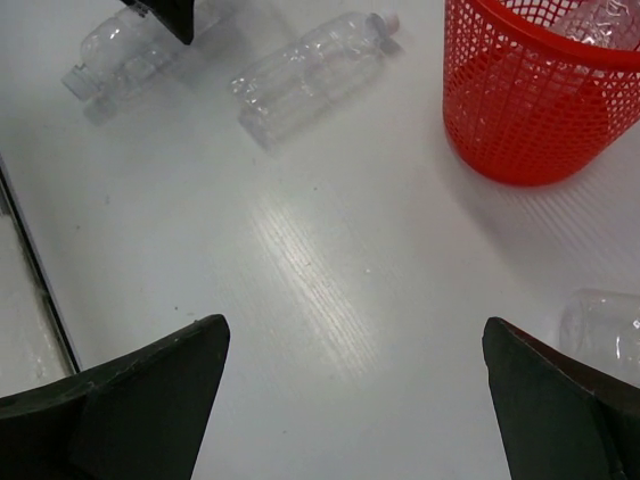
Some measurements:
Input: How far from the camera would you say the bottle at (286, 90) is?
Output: 525 millimetres
